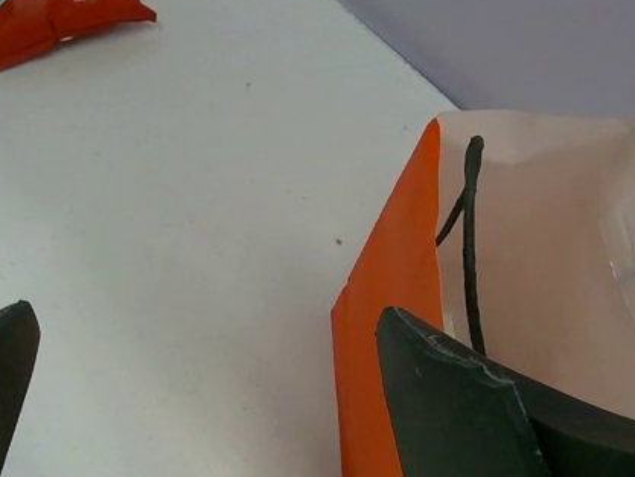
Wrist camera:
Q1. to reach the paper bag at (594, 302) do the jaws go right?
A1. Yes

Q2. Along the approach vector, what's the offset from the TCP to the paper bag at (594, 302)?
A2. 0.11 m

